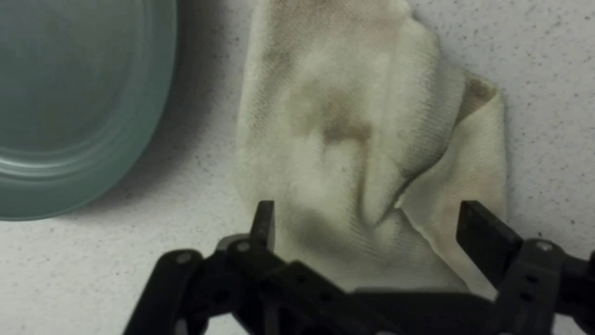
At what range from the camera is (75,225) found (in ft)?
0.809

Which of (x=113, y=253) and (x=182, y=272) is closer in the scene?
(x=182, y=272)

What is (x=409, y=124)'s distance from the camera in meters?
0.156

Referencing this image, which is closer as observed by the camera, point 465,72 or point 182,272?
point 182,272

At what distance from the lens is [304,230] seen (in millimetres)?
179

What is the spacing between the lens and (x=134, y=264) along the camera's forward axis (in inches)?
9.91

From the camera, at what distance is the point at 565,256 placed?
0.113 meters

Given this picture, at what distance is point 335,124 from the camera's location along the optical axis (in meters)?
0.172

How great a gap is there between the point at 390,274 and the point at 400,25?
128mm

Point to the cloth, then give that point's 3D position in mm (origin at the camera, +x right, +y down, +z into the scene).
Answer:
(316, 167), at (9, -1, 172)

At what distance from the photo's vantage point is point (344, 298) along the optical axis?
84mm

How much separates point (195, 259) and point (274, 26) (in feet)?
0.398

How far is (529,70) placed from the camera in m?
0.174

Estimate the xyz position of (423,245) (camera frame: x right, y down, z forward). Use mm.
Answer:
(67, 41, 184)

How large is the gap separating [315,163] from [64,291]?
0.240 meters

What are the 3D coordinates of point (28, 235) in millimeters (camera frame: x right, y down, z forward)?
(-203, 50, 256)

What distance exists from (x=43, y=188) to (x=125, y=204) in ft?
0.167

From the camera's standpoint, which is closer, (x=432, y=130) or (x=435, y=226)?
(x=432, y=130)
